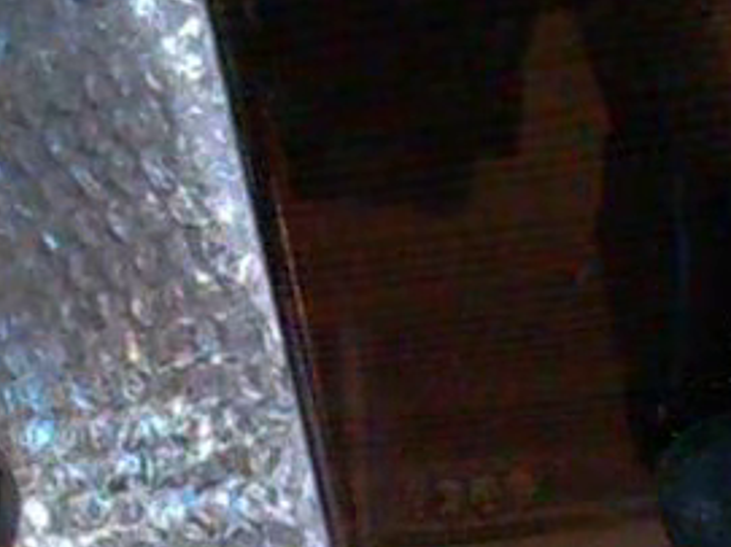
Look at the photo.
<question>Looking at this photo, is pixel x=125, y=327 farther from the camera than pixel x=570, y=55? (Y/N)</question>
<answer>Y.</answer>
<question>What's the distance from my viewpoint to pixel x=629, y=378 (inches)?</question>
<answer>4.1</answer>
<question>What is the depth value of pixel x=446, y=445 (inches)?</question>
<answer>4.3</answer>
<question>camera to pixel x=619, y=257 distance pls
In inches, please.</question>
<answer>3.8</answer>
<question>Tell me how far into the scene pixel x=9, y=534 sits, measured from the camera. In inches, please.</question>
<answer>4.0</answer>
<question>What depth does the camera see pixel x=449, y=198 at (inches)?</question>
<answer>3.7</answer>
